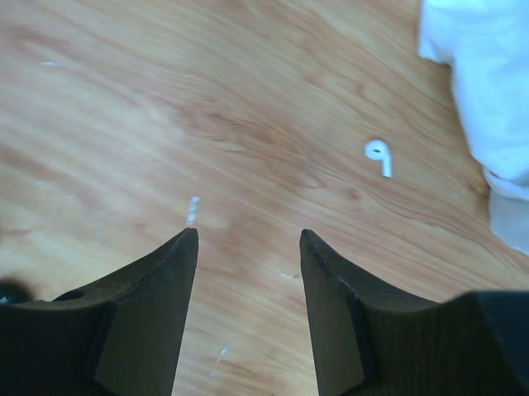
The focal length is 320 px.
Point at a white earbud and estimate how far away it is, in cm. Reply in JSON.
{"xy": [375, 148], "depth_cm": 25.2}
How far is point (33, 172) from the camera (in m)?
0.267
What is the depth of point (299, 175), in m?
0.262
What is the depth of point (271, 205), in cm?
26.9
